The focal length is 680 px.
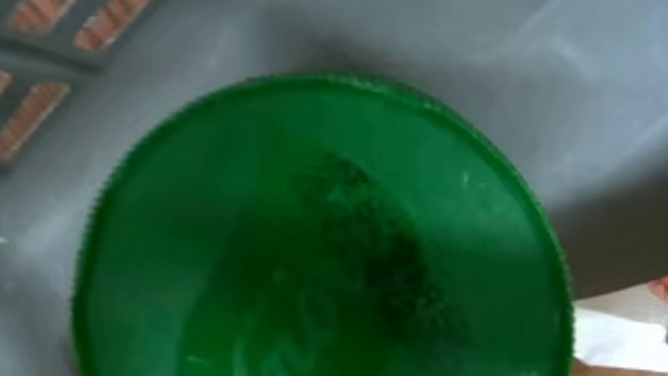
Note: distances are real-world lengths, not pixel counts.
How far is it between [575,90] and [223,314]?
0.343 feet

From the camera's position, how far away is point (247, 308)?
3.54 inches

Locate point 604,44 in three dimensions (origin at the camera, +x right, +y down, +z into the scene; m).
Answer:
(0.059, -0.032, 0.157)

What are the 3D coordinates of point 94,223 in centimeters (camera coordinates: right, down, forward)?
(-3.3, 0.5, 9.1)

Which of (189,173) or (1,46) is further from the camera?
(1,46)

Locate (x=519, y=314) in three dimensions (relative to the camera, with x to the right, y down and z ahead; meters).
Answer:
(0.023, 0.016, 0.087)

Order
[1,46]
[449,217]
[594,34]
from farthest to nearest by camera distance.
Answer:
[594,34]
[1,46]
[449,217]

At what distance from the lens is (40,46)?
0.130 meters

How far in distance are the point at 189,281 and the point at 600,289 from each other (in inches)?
4.39

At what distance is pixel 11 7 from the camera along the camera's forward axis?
113 mm

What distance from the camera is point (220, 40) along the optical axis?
0.160 metres

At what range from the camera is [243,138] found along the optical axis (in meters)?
0.087

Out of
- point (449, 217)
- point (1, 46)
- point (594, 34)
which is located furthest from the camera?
point (594, 34)

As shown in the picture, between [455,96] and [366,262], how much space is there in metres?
0.082

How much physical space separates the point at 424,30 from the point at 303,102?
3.19 inches

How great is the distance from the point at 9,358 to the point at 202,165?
13.2 centimetres

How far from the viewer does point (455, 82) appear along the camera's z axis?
0.160 m

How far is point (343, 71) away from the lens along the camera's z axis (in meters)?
0.161

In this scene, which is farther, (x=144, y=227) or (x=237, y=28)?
(x=237, y=28)

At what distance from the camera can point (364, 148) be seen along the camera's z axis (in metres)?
0.086

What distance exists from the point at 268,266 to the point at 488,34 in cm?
9.3

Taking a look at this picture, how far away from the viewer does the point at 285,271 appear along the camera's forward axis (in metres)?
0.089

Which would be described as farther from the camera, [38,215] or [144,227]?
[38,215]
